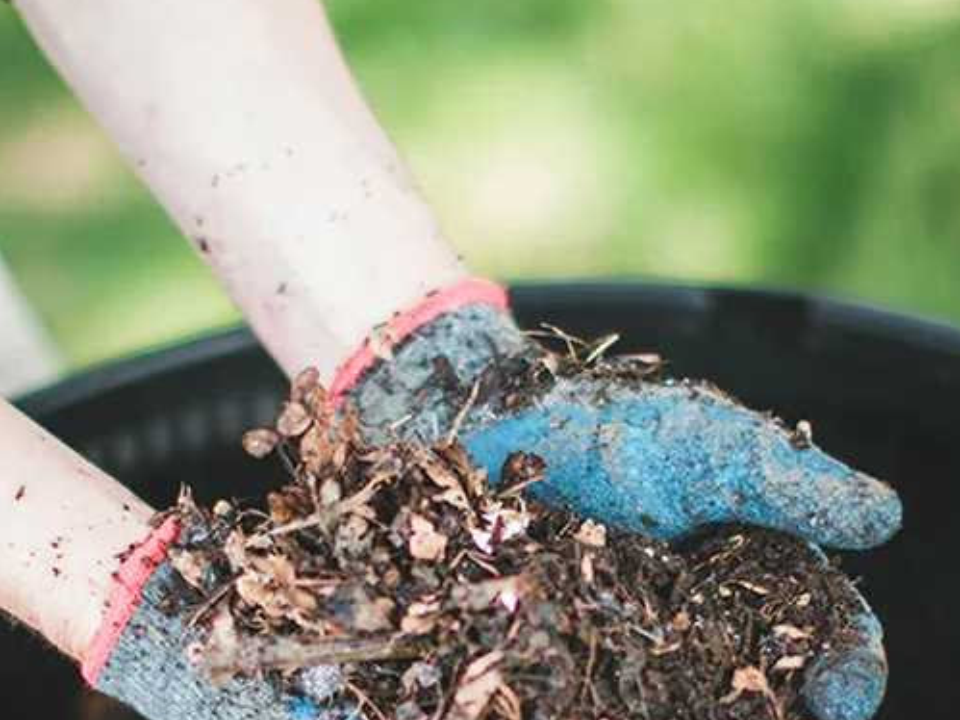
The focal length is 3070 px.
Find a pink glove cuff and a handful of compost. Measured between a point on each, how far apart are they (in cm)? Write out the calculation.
Pink glove cuff: pixel (412, 324), depth ≈ 98.6 cm
Handful of compost: pixel (518, 672), depth ≈ 88.0 cm
Gap in the image plane ≈ 11.7 cm
Depth gap = 98.6 - 88.0 = 10.6 cm
Straight-line distance = √(gap in the image plane² + depth gap²) = √(11.7² + 10.6²) = 15.8 cm
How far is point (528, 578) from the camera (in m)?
0.889
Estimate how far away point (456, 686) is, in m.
0.880
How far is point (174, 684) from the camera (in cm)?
90.3
